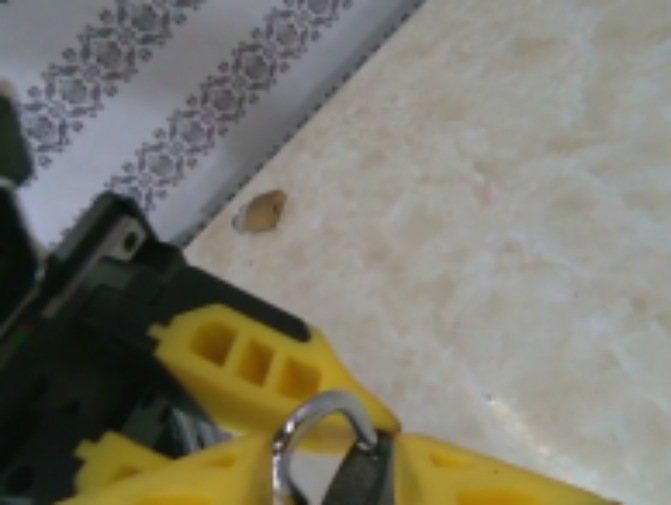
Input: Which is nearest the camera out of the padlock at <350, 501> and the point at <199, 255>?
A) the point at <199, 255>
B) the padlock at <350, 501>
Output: B
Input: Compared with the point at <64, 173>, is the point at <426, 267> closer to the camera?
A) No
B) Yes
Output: B
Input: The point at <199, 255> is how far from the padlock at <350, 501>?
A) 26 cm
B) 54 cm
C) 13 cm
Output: B
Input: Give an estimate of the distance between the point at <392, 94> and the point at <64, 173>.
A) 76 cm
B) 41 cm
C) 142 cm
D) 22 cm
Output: B
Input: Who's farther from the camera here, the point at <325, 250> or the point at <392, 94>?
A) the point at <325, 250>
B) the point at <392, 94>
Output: B
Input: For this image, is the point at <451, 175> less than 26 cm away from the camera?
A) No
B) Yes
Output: A
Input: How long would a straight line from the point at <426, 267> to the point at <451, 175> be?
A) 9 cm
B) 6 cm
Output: A
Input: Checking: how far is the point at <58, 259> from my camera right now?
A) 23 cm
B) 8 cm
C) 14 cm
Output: C
